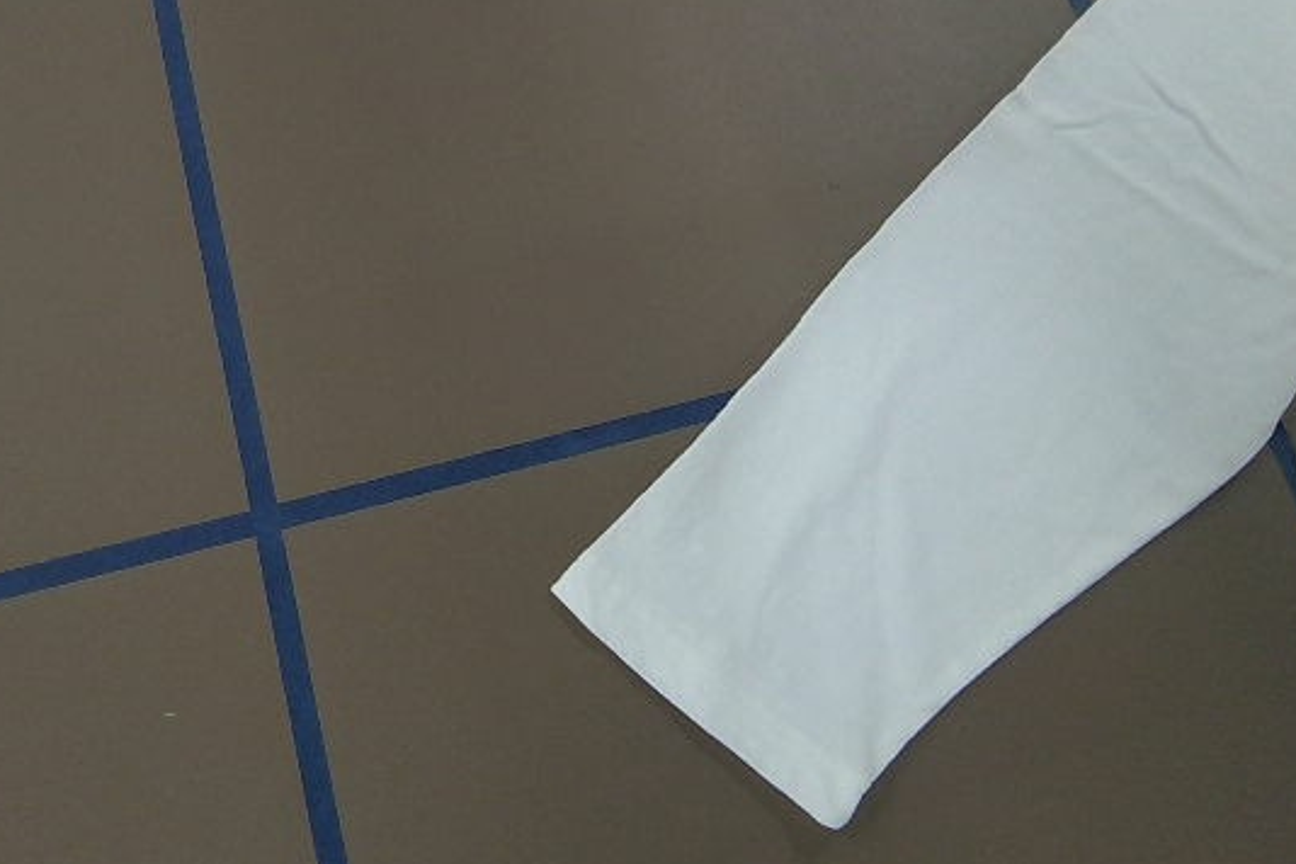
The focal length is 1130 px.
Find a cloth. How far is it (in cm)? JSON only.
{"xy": [1078, 326], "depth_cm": 46.6}
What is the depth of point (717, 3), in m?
0.501
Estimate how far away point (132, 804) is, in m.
0.390
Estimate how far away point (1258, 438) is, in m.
0.455
